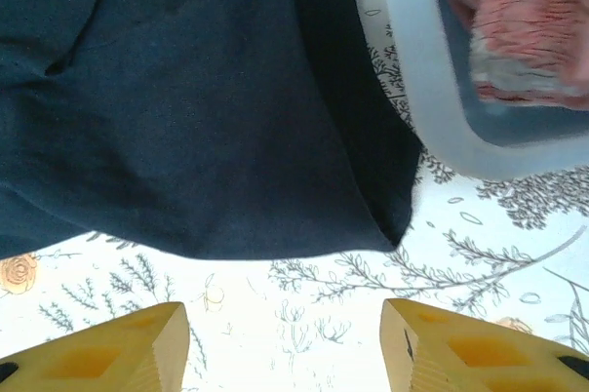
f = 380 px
[request] how far in front of the tool tip is the blue basket at (433, 105), along the approach
Measure in centimetres. Format: JSON
[reply] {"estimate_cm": 1.5}
[request] What's the distance from my viewpoint to the pink garment at (535, 27) (centimetres)? Format: JSON
[reply] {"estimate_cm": 10.8}
[request] In image terms, is the pink garment at (535, 27) left of the end effector? Format: JSON
[reply] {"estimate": false}
